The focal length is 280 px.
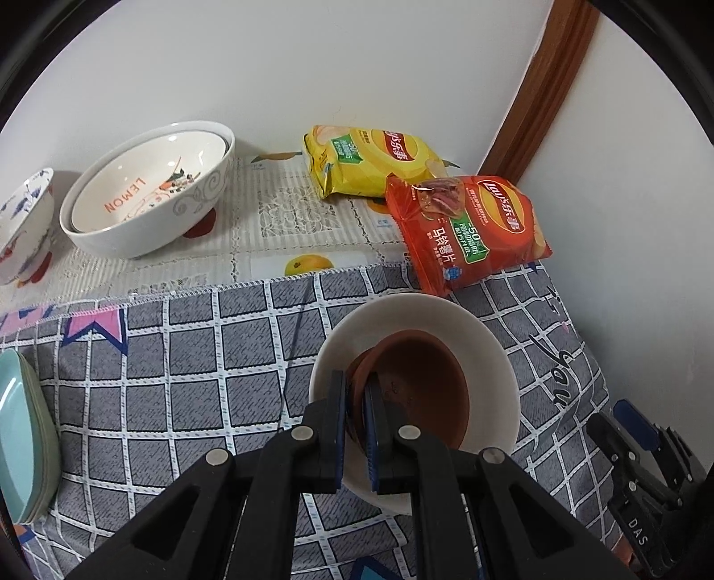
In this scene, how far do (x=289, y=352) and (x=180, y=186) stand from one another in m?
0.231

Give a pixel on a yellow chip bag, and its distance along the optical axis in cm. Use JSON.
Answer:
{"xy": [370, 161], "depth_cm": 25.4}

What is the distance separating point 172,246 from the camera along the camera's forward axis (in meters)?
0.213

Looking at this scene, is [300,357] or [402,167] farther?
[402,167]

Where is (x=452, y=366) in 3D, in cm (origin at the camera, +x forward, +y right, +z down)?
(12.4, 4.8, 2.7)

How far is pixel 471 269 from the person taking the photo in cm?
21.1

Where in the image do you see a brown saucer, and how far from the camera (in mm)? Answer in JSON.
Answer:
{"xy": [419, 388], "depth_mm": 128}

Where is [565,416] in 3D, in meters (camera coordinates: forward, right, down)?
(0.183, 0.197, 0.098)

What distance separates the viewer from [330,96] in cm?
27.6

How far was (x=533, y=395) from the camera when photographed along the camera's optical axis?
0.194 m

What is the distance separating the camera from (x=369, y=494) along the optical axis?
10.5cm

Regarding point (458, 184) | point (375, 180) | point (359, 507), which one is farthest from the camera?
point (375, 180)

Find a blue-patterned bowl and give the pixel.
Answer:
[22, 222]

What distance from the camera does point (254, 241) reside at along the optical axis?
0.769 feet

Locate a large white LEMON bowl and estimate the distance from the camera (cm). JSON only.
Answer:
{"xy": [147, 200], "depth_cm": 22.2}

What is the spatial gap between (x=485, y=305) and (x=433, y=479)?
22.7 cm

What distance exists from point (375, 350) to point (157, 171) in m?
0.331

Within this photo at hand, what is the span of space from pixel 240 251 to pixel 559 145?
19.84 inches

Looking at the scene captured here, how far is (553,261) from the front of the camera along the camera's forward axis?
387 mm

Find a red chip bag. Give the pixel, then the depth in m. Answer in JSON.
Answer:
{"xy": [469, 227], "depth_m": 0.216}

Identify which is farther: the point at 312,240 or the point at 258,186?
the point at 258,186

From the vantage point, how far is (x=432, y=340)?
0.401ft
